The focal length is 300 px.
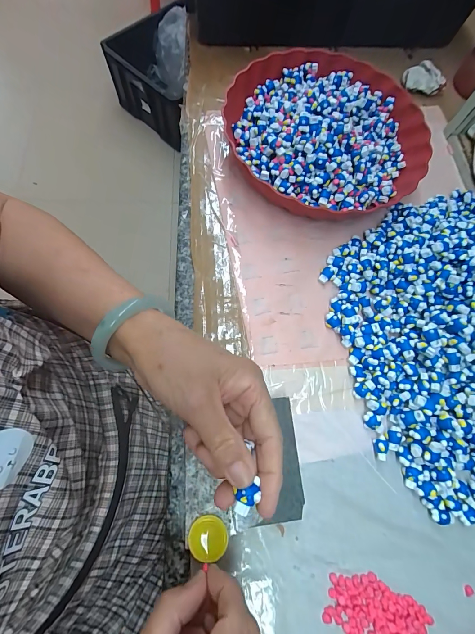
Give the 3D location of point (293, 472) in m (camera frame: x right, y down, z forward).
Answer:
(0.048, 0.133, 0.256)

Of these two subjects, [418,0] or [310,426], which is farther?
[418,0]

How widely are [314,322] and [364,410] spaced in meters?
0.100

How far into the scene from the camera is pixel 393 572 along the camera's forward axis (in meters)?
0.255

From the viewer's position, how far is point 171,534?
256 millimetres

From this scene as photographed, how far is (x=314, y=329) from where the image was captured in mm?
318

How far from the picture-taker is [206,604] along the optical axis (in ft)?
0.658

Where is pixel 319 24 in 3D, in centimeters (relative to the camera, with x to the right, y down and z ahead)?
(13.3, -47.4, 48.4)

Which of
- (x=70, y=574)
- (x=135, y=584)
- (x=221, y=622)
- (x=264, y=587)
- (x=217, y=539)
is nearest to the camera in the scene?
(x=221, y=622)

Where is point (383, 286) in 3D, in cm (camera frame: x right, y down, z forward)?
(16.0, -3.3, 32.8)

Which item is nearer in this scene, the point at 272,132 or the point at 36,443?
the point at 36,443

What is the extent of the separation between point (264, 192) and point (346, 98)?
0.185m

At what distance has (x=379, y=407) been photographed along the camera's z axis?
0.286 m

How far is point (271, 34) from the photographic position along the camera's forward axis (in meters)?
0.502

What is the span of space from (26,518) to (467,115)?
63.3 centimetres

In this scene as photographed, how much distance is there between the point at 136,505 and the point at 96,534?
55 millimetres

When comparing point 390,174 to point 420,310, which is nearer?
point 420,310

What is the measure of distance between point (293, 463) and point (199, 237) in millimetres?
252

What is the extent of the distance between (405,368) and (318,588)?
0.204 m

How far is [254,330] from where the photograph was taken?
31.2cm

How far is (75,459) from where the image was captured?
227 mm

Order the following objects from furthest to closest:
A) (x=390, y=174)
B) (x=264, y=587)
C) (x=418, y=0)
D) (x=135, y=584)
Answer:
1. (x=418, y=0)
2. (x=390, y=174)
3. (x=135, y=584)
4. (x=264, y=587)

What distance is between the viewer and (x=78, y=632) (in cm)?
29.7
